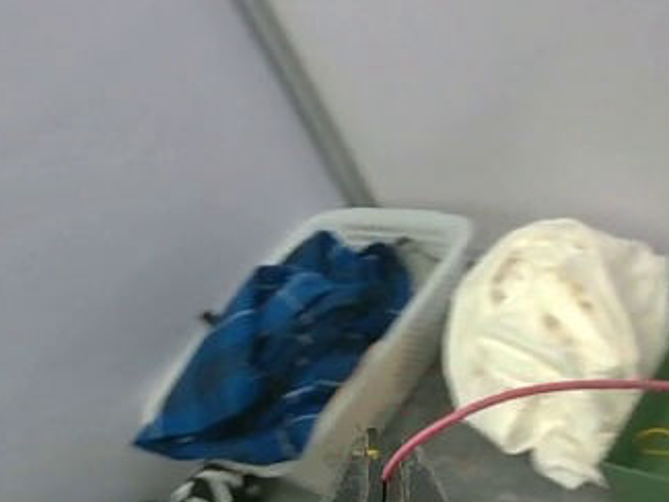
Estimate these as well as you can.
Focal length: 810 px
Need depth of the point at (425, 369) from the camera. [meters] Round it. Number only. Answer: 0.85
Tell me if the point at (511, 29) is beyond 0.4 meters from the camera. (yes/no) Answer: Yes.
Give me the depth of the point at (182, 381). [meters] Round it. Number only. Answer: 0.75
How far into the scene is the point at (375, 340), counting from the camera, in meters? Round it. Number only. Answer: 0.77
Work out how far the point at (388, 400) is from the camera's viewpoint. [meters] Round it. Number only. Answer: 0.80
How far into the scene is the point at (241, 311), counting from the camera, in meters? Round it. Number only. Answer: 0.74
